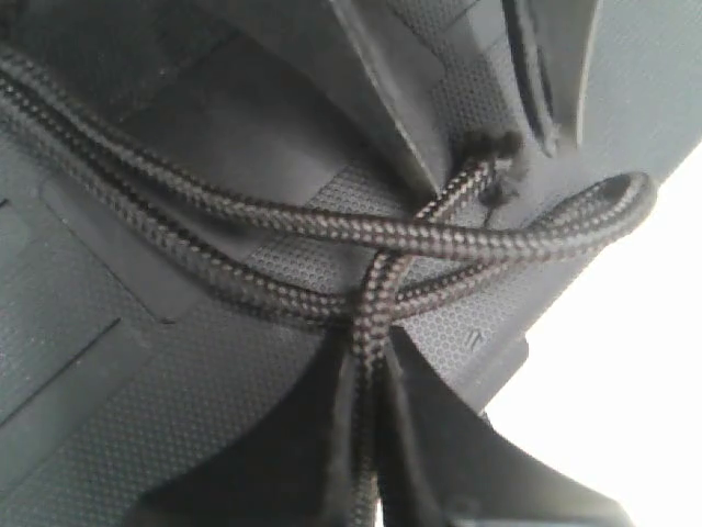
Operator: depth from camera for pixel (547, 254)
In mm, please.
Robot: 112 mm
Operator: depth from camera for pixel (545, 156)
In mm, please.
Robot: 148 mm
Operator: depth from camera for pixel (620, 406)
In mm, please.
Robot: 200 mm
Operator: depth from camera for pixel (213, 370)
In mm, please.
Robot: 126 mm
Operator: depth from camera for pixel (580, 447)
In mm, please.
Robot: 195 mm
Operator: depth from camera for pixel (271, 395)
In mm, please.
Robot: 127 mm
